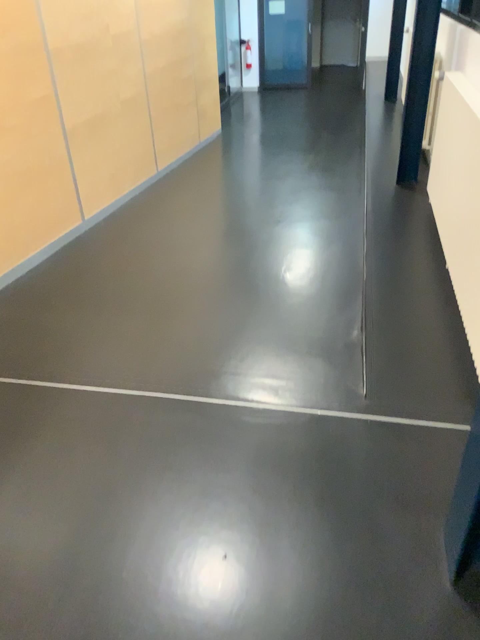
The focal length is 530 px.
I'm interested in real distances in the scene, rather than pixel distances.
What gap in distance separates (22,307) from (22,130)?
110 cm

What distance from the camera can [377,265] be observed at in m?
3.05

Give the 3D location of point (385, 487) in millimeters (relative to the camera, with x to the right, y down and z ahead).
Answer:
(465, 555, 1688)

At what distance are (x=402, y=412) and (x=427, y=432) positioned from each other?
0.12 meters

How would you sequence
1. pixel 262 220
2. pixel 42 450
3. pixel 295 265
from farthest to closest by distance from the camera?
pixel 262 220 > pixel 295 265 > pixel 42 450

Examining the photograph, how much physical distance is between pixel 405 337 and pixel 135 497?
1.36 meters

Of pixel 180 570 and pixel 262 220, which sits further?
pixel 262 220

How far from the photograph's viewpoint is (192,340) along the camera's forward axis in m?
2.49

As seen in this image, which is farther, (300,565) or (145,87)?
(145,87)

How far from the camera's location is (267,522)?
1596mm

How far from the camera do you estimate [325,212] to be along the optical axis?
163 inches

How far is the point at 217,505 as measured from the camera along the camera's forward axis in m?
1.65

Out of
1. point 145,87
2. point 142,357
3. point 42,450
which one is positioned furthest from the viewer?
point 145,87

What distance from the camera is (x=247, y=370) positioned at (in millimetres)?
2254

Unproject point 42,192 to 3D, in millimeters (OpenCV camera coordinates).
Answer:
(-1255, -770, 3389)

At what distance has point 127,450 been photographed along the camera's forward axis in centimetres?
188

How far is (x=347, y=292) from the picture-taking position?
287 cm

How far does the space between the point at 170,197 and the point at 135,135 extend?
0.71 meters

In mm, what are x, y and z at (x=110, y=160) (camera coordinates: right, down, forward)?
(-1058, -1257, 4355)

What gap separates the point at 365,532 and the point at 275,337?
3.58 feet

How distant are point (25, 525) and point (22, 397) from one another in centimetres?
65

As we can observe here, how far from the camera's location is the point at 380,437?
1.87 m

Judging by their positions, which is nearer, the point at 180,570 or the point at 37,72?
the point at 180,570
